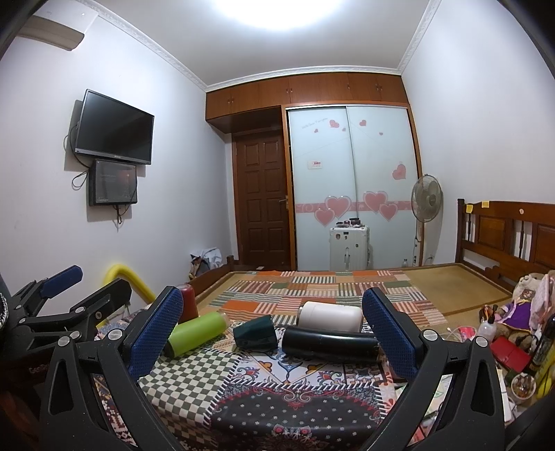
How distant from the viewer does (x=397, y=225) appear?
208.5cm

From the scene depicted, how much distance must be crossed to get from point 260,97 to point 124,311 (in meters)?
2.605

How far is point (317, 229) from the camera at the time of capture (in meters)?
2.334

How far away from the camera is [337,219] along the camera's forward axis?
2.265 m

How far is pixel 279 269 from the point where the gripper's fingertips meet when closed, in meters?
2.857

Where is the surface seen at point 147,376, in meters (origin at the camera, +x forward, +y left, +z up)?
(0.287, 0.237, -0.281)

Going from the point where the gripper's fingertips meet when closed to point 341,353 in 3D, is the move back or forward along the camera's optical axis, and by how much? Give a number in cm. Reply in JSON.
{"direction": "forward", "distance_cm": 19.5}

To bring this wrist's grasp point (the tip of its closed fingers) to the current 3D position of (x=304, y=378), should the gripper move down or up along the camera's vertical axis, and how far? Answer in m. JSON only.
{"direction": "down", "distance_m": 0.226}

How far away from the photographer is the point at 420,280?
1104 mm

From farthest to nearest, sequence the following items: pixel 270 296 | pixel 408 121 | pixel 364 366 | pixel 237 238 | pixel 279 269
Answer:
pixel 237 238
pixel 279 269
pixel 408 121
pixel 270 296
pixel 364 366

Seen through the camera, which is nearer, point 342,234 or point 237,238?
point 342,234

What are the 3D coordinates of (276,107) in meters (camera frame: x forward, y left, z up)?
(2.254, -0.056, 1.455)

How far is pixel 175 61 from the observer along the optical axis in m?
1.582

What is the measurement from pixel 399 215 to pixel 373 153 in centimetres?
73.8

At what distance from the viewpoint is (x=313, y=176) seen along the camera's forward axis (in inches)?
90.03

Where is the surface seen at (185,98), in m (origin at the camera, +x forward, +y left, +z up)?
(1.944, 0.971, 1.488)

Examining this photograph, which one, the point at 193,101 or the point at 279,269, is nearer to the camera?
the point at 193,101

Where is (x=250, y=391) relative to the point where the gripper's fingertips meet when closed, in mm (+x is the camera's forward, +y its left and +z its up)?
(154, 36, -233)

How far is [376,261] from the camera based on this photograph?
2183 mm

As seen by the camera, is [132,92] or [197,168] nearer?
[132,92]

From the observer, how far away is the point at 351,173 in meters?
2.172

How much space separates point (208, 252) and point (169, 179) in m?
0.852

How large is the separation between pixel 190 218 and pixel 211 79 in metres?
1.802

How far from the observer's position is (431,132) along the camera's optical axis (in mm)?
1532

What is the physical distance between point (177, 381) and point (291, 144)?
2.400 meters

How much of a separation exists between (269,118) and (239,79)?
26.98 inches

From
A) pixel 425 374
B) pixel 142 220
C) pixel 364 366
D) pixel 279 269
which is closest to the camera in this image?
pixel 425 374
